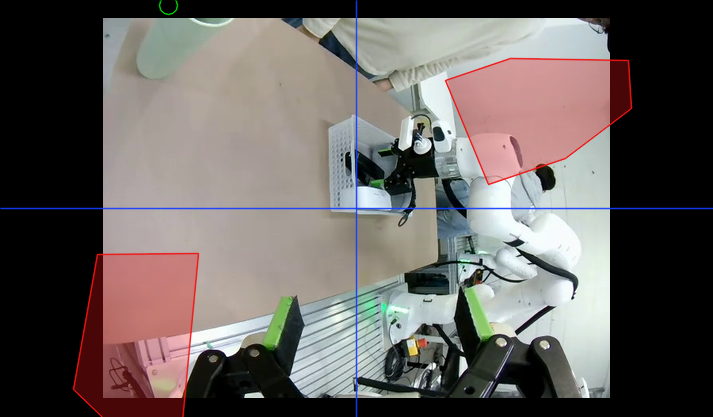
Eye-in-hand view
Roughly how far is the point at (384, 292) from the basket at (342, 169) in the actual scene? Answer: approximately 62.0 cm
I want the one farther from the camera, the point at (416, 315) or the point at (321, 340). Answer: the point at (416, 315)
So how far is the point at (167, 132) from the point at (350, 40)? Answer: approximately 59.0 cm
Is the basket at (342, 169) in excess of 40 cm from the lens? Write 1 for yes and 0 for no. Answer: 1
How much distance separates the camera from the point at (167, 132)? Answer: approximately 33.3 cm
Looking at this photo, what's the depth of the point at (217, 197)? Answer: approximately 40.3 cm
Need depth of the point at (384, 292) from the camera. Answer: approximately 106.4 cm
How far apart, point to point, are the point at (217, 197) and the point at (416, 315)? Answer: approximately 85.5 cm
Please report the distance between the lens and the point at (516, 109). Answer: approximately 305.3 cm
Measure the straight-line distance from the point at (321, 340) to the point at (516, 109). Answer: approximately 351.2 cm
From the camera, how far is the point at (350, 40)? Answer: approximately 71.3 cm
